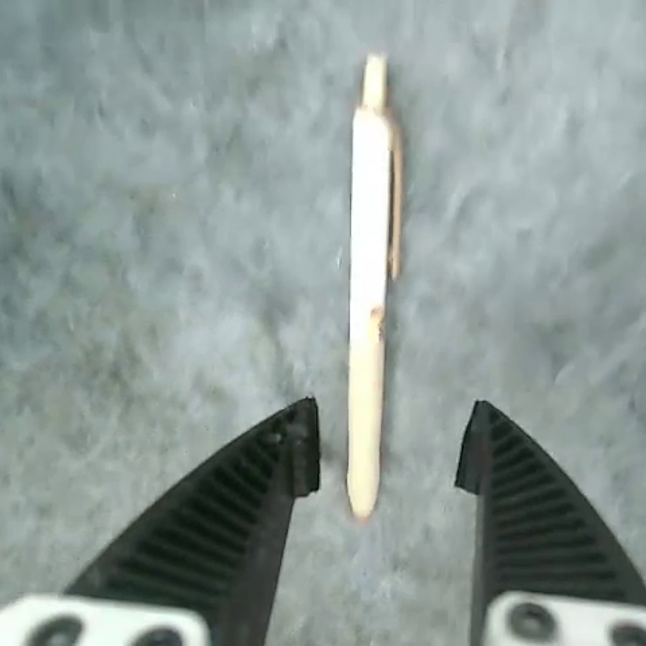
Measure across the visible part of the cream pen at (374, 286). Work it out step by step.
Actual size ≈ 14.8 cm
Edges: (371, 513), (378, 54)
Size in pixels = √((378 - 371)² + (513 - 54)²) = 459 px
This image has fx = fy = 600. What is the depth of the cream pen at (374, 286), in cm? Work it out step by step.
Depth = focal length · actual size / size in pixels = 600 · 14.8 / 459 = 19.3 cm
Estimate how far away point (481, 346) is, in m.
0.197
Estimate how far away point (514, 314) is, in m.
0.193
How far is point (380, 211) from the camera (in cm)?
17.5
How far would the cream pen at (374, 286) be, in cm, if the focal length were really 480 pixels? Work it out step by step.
Depth = focal length · actual size / size in pixels = 480 · 14.8 / 459 = 15.5 cm
